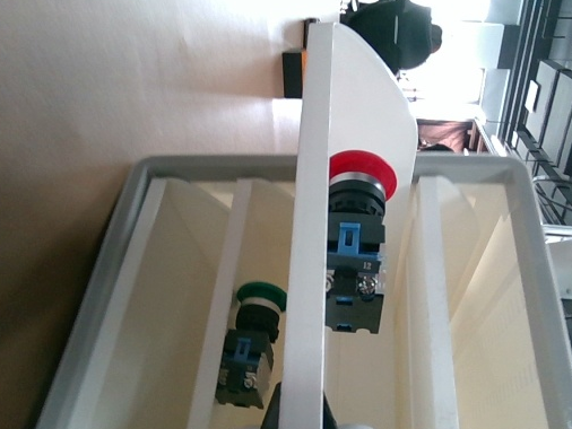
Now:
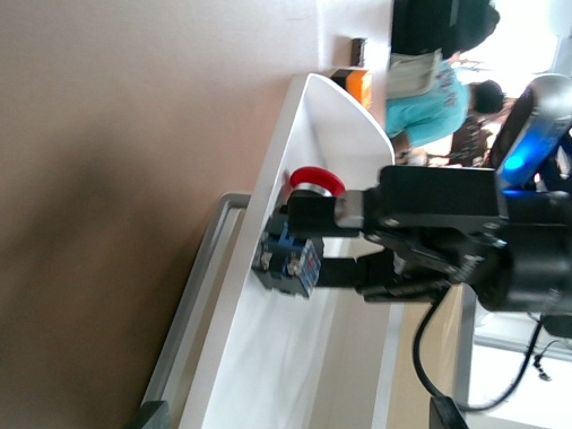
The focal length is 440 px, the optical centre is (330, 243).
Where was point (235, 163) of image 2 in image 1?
[160, 118]
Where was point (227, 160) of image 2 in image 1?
[146, 109]
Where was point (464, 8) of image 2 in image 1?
[405, 26]
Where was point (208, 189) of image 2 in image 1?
[114, 144]
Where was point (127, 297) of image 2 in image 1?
out of view
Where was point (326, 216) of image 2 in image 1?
moved
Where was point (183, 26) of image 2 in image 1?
out of view
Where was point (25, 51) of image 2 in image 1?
out of view
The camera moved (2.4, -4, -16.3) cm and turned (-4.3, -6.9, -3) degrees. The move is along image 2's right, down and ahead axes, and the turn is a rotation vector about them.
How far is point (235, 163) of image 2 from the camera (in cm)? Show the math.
In image 1: (160, 118)
Lens distortion: small
Without the rotation = (160, 118) rotated by (4.3, 6.9, 3) degrees = (223, 80)
Disparity in y = 80 - 163 = -83 px
Pixels from centre = 80 - 243 = -163 px
Depth = (focal length · move down - pixels from centre · move ahead) / disparity = (440 · (-4) - (-163) · (-16.3)) / (-83) = (-1760 - 2656.9) / (-83) = -4416.9 / (-83) = 53.2 cm
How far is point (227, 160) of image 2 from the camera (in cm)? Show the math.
In image 1: (146, 109)
Lens distortion: small
Without the rotation = (146, 109) rotated by (4.3, 6.9, 3) degrees = (209, 70)
Disparity in y = 70 - 160 = -90 px
Pixels from centre = 70 - 243 = -173 px
Depth = (focal length · move down - pixels from centre · move ahead) / disparity = (440 · (-4) - (-173) · (-16.3)) / (-90) = (-1760 - 2819.9) / (-90) = -4579.9 / (-90) = 50.9 cm
